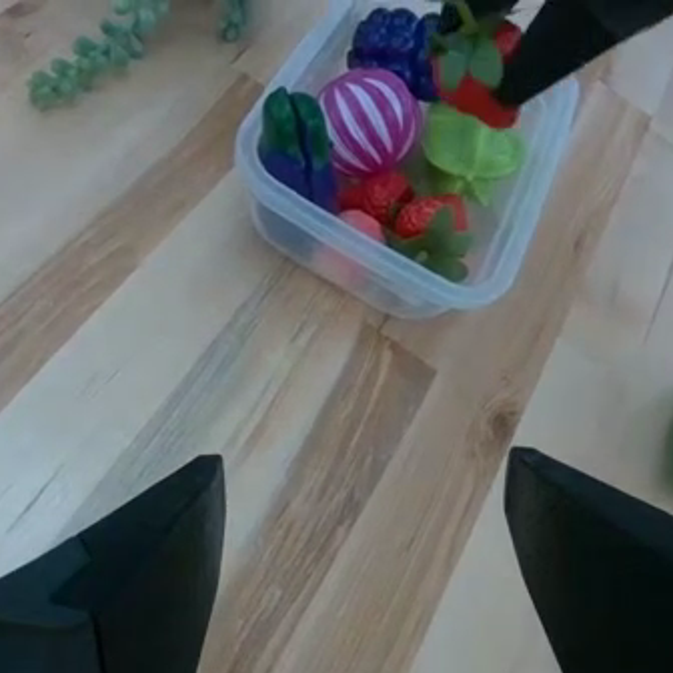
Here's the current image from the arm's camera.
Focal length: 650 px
**Question:** Gripper aimed at the red strawberry at 471,99, within 3.4 cm?
A: No B: Yes
**Answer:** A

**Question:** Does the TCP fall short of the red strawberry at 471,99 after 6.8 cm along its heading?
A: No B: Yes
**Answer:** B

